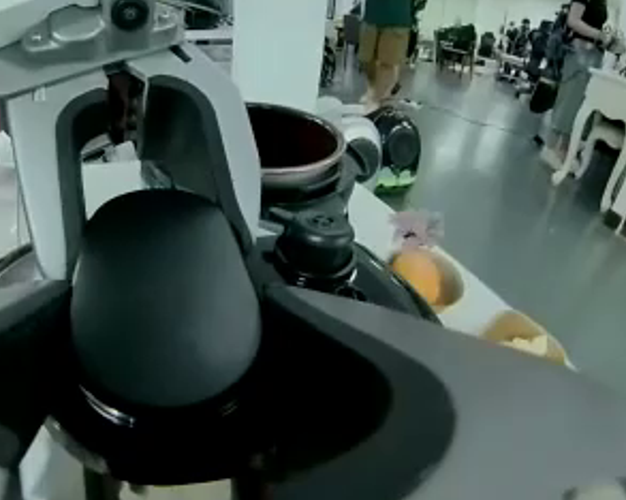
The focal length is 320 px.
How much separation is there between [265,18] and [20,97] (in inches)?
39.55

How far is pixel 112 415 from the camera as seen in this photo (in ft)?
0.280

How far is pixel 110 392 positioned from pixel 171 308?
3.0 centimetres

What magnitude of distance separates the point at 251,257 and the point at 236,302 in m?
0.035

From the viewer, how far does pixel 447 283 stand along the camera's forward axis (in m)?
0.493

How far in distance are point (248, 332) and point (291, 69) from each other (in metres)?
1.082

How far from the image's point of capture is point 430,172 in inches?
84.09

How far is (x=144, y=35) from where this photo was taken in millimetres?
112

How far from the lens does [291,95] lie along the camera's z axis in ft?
3.449

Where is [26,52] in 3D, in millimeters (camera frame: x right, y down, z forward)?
(-121, -81, 83)

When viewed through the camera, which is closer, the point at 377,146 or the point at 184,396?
the point at 184,396

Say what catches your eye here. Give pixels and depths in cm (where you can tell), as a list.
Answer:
- pot [310, 146]
- handle [165, 302]: 9.6 cm

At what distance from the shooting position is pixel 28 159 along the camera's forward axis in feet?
0.293

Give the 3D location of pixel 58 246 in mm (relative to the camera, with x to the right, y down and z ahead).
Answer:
(-88, 5, 94)

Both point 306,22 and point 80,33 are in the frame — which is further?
point 306,22

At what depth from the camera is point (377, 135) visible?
1.364 m

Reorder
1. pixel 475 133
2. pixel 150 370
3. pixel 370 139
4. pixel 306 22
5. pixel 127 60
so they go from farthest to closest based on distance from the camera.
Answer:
pixel 475 133
pixel 370 139
pixel 306 22
pixel 127 60
pixel 150 370

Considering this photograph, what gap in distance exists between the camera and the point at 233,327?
3.87 inches
